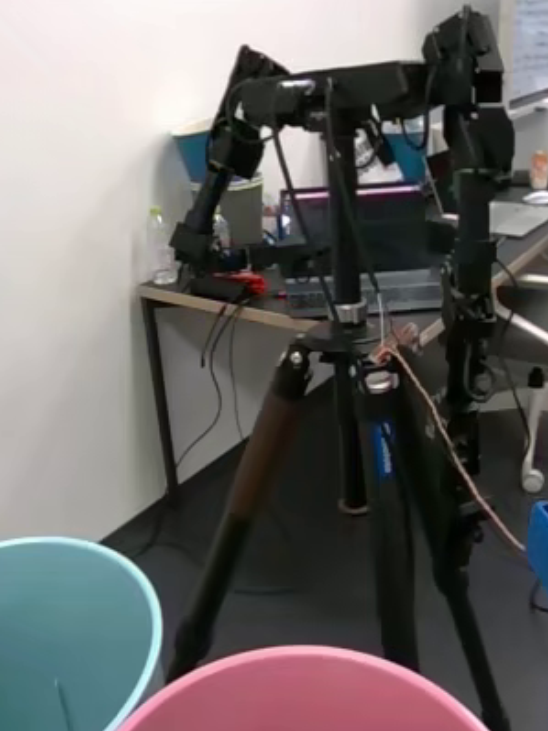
How far off is the light blue bin @ (19,708) from whoever took this picture? Answer in a sentence.
Answer:
It's about 1.4 feet away.
Would the spot at pixel (545,218) be farther from the viewpoint than the spot at pixel (294,625)?
Answer:
yep
Need to know the nearer one: the spot at pixel (354,407) or the spot at pixel (519,411). Answer in a sentence.
Answer:
It looks like the spot at pixel (354,407) is nearer.
How far away does the spot at pixel (314,449) sit from the point where this was shot? Tell me briefly.
Answer:
Depth: 8.2 feet.
closer one? the spot at pixel (222,444) / the spot at pixel (288,715)
Tell me briefly.
Answer:
Should be the spot at pixel (288,715).
